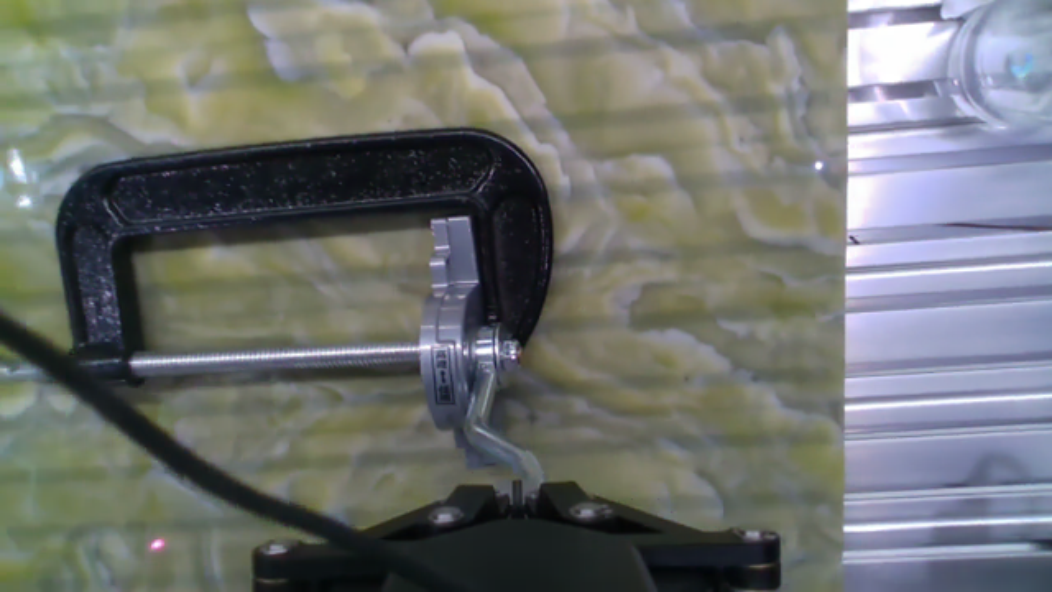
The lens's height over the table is 43 cm.
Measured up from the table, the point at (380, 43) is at 0 cm.
